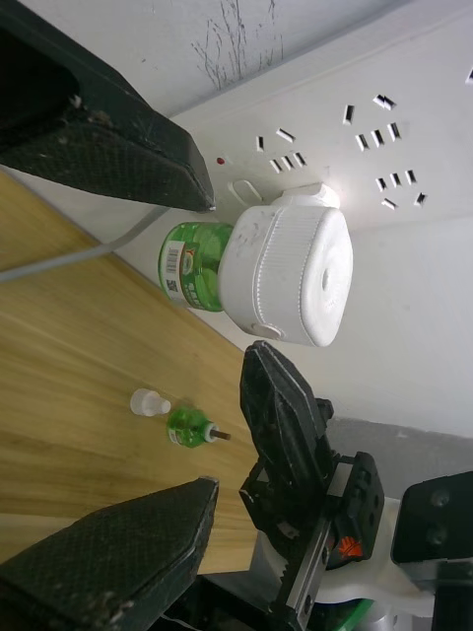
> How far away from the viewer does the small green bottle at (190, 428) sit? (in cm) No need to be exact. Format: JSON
{"answer_cm": 41}
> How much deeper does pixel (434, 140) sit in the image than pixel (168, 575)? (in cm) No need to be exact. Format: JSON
{"answer_cm": 9}
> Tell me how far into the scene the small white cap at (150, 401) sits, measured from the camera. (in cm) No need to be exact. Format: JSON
{"answer_cm": 37}
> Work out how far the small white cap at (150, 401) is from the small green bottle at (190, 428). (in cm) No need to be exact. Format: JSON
{"answer_cm": 6}
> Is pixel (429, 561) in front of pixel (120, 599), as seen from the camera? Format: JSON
{"answer": false}
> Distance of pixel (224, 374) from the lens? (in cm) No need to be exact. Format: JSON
{"answer_cm": 50}
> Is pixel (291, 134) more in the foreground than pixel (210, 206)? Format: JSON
{"answer": false}
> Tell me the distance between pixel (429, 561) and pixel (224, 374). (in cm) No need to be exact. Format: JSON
{"answer_cm": 37}
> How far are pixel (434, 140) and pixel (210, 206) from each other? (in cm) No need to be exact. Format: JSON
{"answer_cm": 11}
